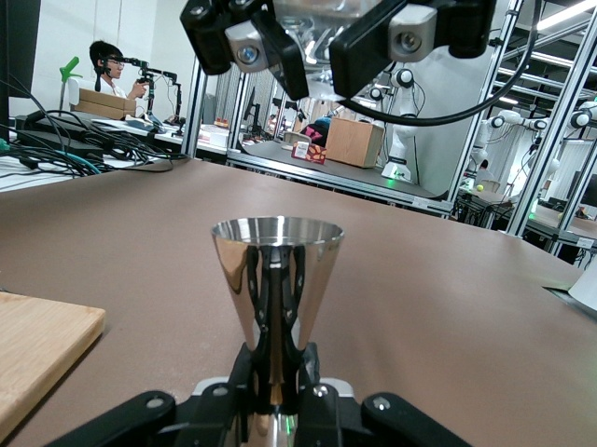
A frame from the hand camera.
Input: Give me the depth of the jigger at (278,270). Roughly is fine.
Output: Approximately 0.11 meters.
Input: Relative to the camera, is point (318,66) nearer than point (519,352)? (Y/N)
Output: Y.
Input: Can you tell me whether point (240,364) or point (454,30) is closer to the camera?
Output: Point (240,364).
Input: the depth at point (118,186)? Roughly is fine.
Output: Approximately 0.70 meters.
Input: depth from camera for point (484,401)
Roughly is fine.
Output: Approximately 0.31 meters.
